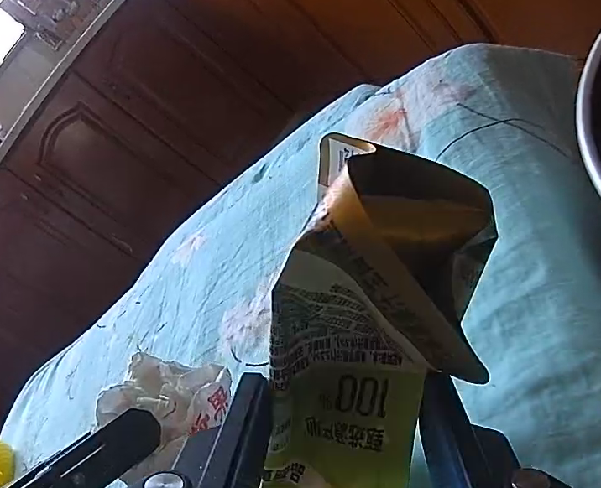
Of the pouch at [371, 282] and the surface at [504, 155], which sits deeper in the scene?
The surface at [504, 155]

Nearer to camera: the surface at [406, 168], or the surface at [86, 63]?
The surface at [406, 168]

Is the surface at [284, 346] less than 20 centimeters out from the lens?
Yes

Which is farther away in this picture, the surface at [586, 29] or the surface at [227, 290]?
The surface at [586, 29]

